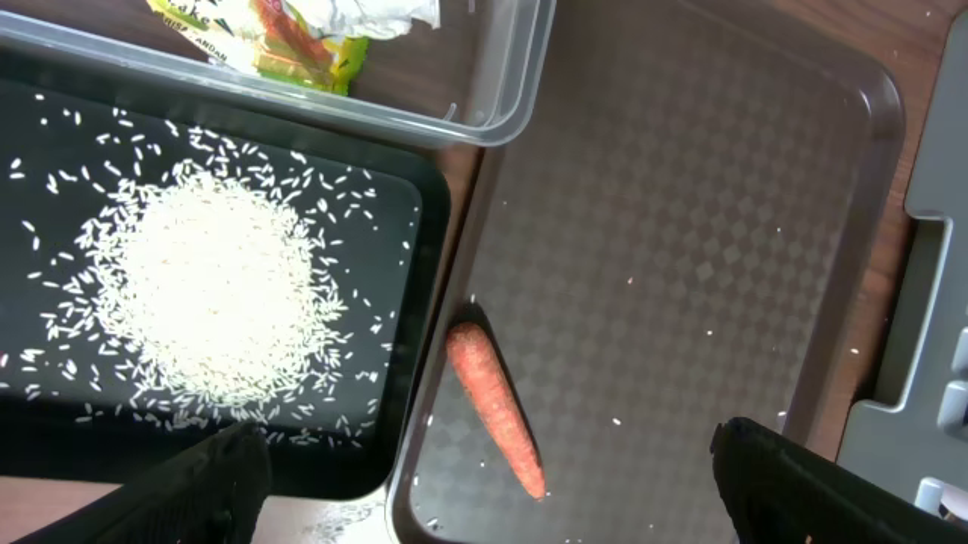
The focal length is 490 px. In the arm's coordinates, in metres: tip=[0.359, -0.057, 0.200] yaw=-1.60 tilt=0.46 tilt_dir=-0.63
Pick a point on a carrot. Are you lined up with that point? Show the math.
Carrot: at (472, 354)
Where the gripper would land: (392, 301)
Error right in the image ≈ 0.043 m
Error up in the image ≈ -0.029 m
Image right, in the arm's axes = (cos(yaw), sin(yaw)) = (cos(-1.60), sin(-1.60)) = (-0.029, -1.000)
Image up, in the arm's axes = (-sin(yaw), cos(yaw)) = (1.000, -0.029)
Move = error right × image right + error up × image up = 0.043 × (-0.029, -1.000) + (-0.029) × (1.000, -0.029) = (-0.030, -0.042) m
New position = tip + move = (0.359, -0.057) + (-0.030, -0.042) = (0.329, -0.099) m
Length of the move = √((-0.030)² + (-0.042)²) = 0.052 m
Lined up (within 0.02 m)? 0.052 ≥ 0.02, so no
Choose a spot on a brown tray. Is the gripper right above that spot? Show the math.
Brown tray: at (676, 204)
Where the gripper would land: (392, 301)
Error right in the image ≈ 0.190 m
Error up in the image ≈ 0.062 m
Image right, in the arm's axes = (cos(yaw), sin(yaw)) = (cos(-1.60), sin(-1.60)) = (-0.029, -1.000)
Image up, in the arm's axes = (-sin(yaw), cos(yaw)) = (1.000, -0.029)
Move = error right × image right + error up × image up = 0.190 × (-0.029, -1.000) + 0.062 × (1.000, -0.029) = (0.056, -0.192) m
New position = tip + move = (0.359, -0.057) + (0.056, -0.192) = (0.415, -0.249) m
Length of the move = √(0.056² + (-0.192)²) = 0.200 m
Lined up (within 0.02 m)? 0.200 ≥ 0.02, so no
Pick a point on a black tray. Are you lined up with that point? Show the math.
Black tray: at (55, 448)
Where the gripper would land: (392, 301)
Error right in the image ≈ -0.170 m
Error up in the image ≈ -0.069 m
Image right, in the arm's axes = (cos(yaw), sin(yaw)) = (cos(-1.60), sin(-1.60)) = (-0.029, -1.000)
Image up, in the arm's axes = (-sin(yaw), cos(yaw)) = (1.000, -0.029)
Move = error right × image right + error up × image up = -0.170 × (-0.029, -1.000) + (-0.069) × (1.000, -0.029) = (-0.064, 0.172) m
New position = tip + move = (0.359, -0.057) + (-0.064, 0.172) = (0.295, 0.115) m
Length of the move = √((-0.064)² + 0.172²) = 0.184 m
Lined up (within 0.02 m)? 0.184 ≥ 0.02, so no
